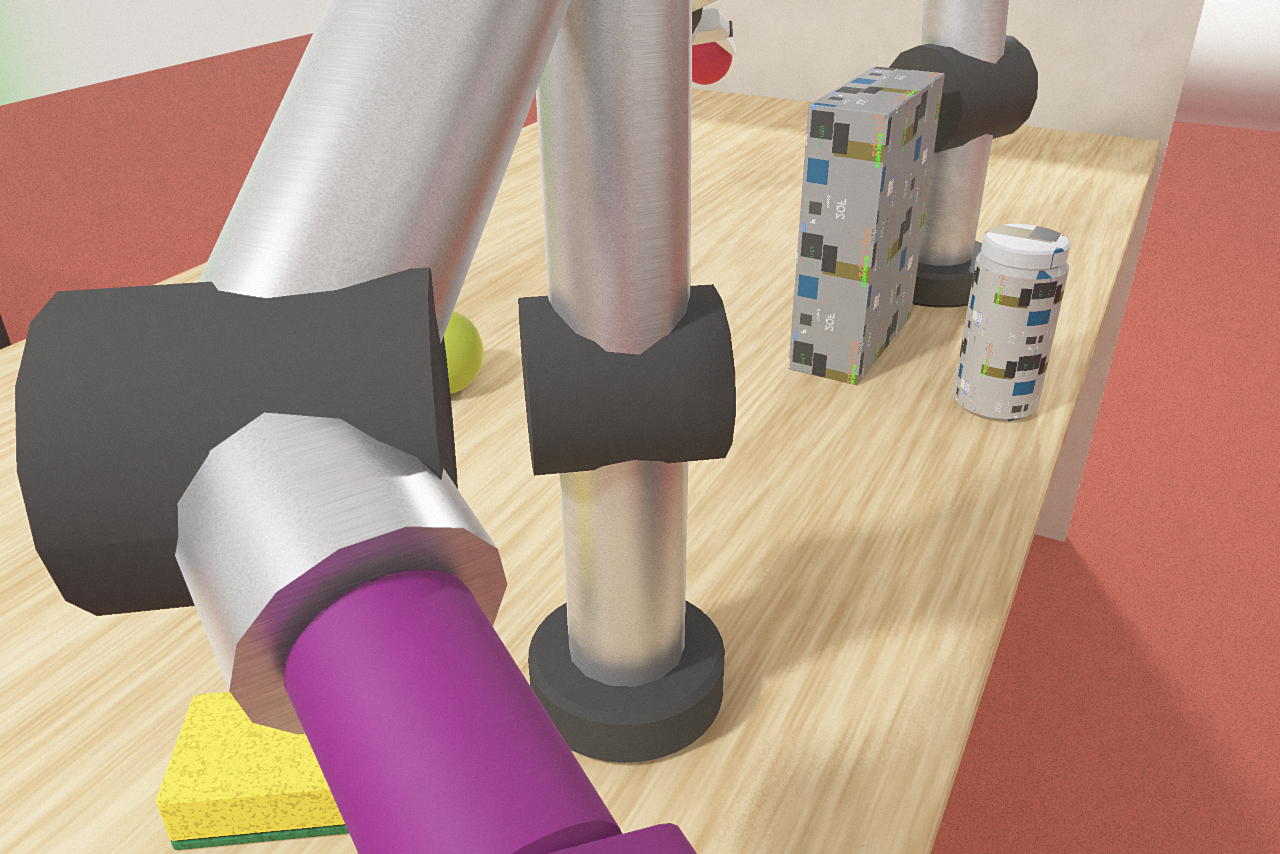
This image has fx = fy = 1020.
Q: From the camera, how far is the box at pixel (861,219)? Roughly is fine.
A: Roughly 32in from the viewpoint.
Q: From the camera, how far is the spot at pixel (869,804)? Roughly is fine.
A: Roughly 20in from the viewpoint.
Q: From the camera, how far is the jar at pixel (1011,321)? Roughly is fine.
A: Roughly 30in from the viewpoint.
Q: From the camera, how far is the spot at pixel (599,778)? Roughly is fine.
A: Roughly 20in from the viewpoint.
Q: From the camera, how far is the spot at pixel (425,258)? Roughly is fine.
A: Roughly 10in from the viewpoint.
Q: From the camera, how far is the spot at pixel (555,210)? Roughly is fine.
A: Roughly 16in from the viewpoint.
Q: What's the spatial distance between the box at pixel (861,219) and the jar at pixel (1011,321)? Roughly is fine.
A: Around 5in, point to point.
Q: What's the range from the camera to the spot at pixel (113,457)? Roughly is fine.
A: Estimated at 9in.
